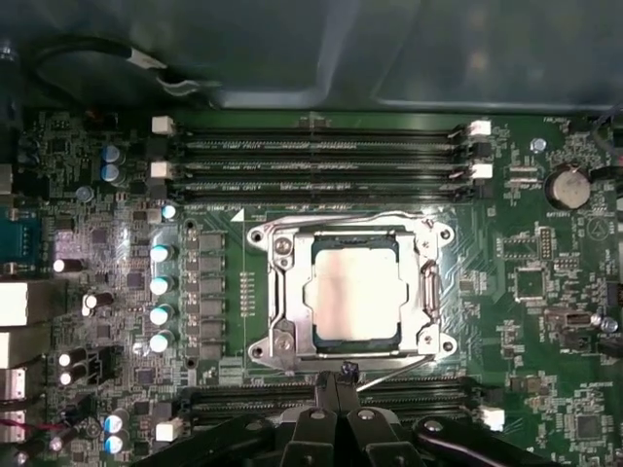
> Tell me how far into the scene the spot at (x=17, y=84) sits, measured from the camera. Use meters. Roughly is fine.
It's roughly 0.15 meters from the lens.
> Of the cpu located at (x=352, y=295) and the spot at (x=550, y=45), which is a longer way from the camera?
The cpu located at (x=352, y=295), by depth.
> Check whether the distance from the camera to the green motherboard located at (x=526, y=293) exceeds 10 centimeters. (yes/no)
Yes
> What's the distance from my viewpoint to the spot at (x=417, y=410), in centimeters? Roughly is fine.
19 centimeters, roughly.
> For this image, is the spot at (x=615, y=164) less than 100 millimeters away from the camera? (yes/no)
No
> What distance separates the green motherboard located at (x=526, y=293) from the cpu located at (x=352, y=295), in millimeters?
Approximately 93 millimeters.
